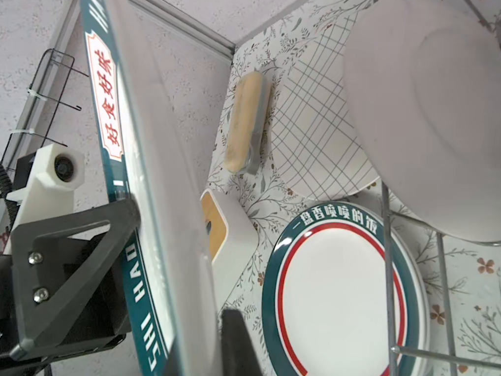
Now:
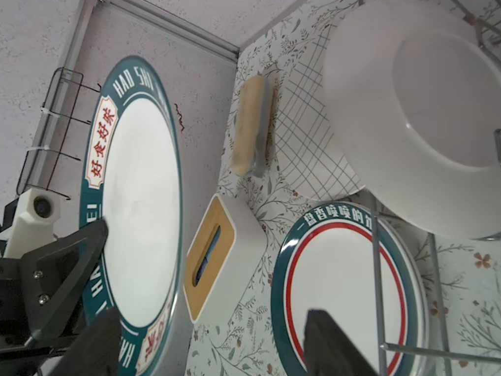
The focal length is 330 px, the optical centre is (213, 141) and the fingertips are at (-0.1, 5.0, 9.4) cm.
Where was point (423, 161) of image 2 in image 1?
[444, 159]
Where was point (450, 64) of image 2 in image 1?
[471, 64]
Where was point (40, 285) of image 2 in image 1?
[37, 273]
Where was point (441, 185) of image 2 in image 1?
[461, 184]
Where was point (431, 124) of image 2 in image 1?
[450, 122]
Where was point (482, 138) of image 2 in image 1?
out of view
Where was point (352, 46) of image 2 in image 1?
[371, 40]
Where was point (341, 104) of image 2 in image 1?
[362, 96]
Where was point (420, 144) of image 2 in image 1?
[440, 141]
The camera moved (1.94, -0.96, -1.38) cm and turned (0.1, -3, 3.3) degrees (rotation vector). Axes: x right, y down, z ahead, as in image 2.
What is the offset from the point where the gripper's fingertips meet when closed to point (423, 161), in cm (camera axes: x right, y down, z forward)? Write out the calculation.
Same point in image 1: (444, 159)
Lens distortion: small
Corrected for the turn = (444, 159) rotated by (-0.1, 3, -3.3) degrees = (471, 146)
Parallax in x = 471 − 423 = 48 px
Pixels from centre = 471 − 213 = 258 px
Depth = (focal length × move right − pixels from centre × move ahead) / parallax = (330 × 1.94 − 258 × (-1.38)) / 48 = (640.2 − (-356.04)) / 48 = 996.24 / 48 = 20.8 cm
Right of the camera = (x − centre x) × depth / focal length = (423 − 213) × 20.8 / 330 = 13.2 cm
Down from the camera = (y − centre y) × depth / focal length = (161 − 141) × 20.8 / 330 = 1.3 cm
Offset = (right, down, depth) − fingertips = (13.2, 1.3, 20.8) − (-0.1, 5.0, 9.4) = (13.3, -3.7, 11.4) cm
Between the fingers? no
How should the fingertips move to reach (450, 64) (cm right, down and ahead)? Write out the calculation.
Same point in image 1: (471, 64)
Lens distortion: small
Corrected for the turn = (471, 64) rotated by (-0.1, 3, -3.3) degrees = (495, 45)
Parallax in x = 495 − 450 = 45 px
Pixels from centre = 495 − 213 = 282 px
Depth = (focal length × move right − pixels from centre × move ahead) / parallax = (330 × 1.94 − 282 × (-1.38)) / 45 = (640.2 − (-389.16)) / 45 = 1029.36 / 45 = 22.9 cm
Right of the camera ≈ 16.5 cm
Down from the camera ≈ -5.0 cm
Offset = (right, down, depth) − fingertips = (16.5, -5.0, 22.9) − (-0.1, 5.0, 9.4) = (16.6, -10.0, 13.5) cm
Between the fingers? no
